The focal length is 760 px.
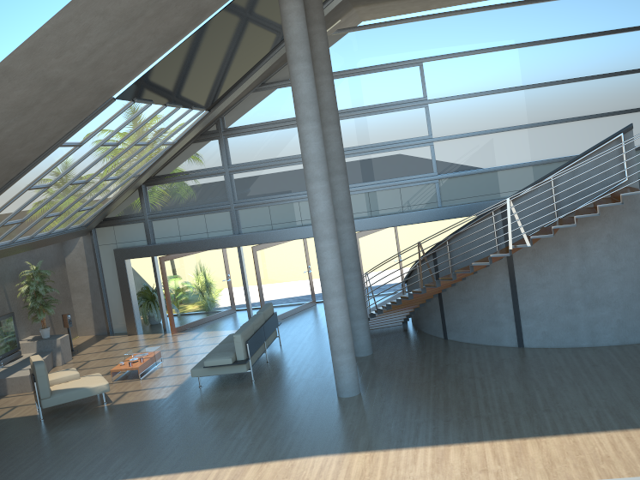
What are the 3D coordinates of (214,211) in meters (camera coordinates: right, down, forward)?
(-2.62, -0.71, 18.87)

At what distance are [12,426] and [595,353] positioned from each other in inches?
393

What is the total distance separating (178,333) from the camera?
63.1ft

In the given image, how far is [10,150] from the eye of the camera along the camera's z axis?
11301 millimetres

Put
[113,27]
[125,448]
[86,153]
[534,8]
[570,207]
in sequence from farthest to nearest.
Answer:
[534,8], [86,153], [570,207], [125,448], [113,27]

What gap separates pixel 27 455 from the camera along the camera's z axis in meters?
11.7

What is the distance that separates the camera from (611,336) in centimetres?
1272

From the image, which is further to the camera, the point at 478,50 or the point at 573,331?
the point at 478,50

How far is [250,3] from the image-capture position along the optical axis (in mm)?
12234

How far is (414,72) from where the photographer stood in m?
17.6

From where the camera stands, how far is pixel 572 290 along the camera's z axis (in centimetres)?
1282

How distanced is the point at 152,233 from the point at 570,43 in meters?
11.2

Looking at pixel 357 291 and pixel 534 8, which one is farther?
pixel 534 8

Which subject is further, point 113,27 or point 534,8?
point 534,8

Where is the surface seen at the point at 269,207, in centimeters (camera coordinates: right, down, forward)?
(-122, -80, 1850)

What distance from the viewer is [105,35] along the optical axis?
9.79 meters

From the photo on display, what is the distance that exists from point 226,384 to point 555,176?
22.5ft

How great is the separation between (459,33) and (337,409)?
9.84 metres

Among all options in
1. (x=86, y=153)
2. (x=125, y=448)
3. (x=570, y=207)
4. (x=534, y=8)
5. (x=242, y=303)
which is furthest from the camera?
(x=242, y=303)

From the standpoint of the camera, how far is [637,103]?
1762 centimetres

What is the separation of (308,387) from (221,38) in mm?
6122

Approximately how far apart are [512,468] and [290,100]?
37.5ft

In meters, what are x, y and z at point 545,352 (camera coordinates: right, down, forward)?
(3.83, 1.92, 12.93)
